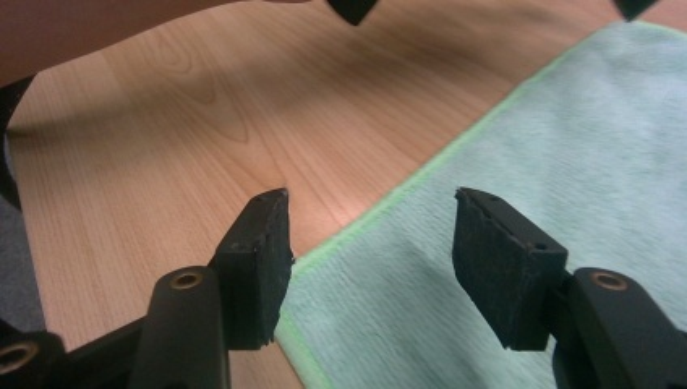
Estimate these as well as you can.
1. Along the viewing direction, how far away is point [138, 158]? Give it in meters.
0.172 meters.
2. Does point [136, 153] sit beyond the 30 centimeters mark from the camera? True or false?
False.
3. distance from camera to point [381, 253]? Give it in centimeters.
13.3 centimeters.
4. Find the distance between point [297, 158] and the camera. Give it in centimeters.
16.5 centimeters.
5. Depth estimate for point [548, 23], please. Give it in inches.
8.4 inches.
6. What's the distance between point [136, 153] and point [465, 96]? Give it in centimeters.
16.9 centimeters.
